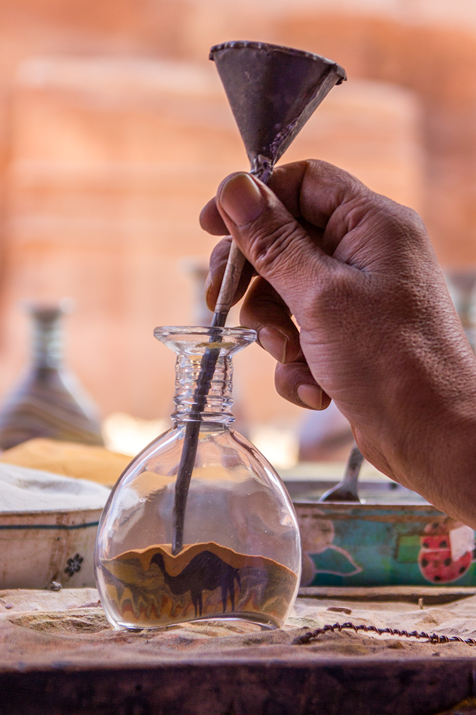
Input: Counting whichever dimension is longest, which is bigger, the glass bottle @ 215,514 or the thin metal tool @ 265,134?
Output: thin metal tool
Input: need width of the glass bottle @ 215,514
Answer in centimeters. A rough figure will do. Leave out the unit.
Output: 8
